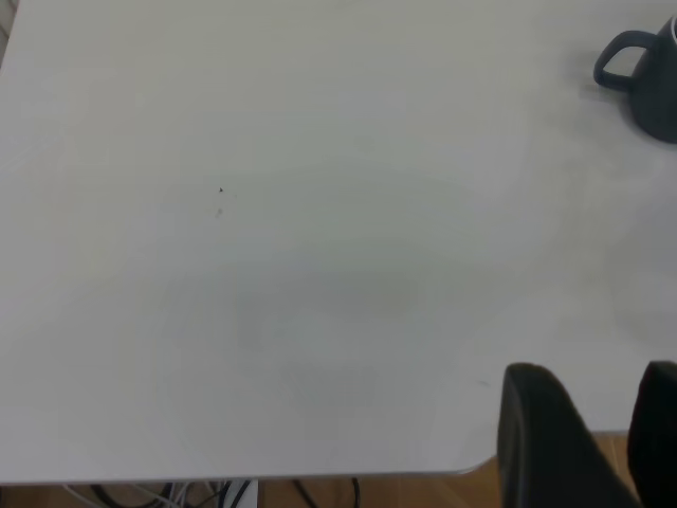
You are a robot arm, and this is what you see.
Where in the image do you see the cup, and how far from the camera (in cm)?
(648,75), 52.7 cm
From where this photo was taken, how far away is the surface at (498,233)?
53.1 cm
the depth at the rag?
No rag visible
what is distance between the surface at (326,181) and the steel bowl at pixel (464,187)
Not in frame
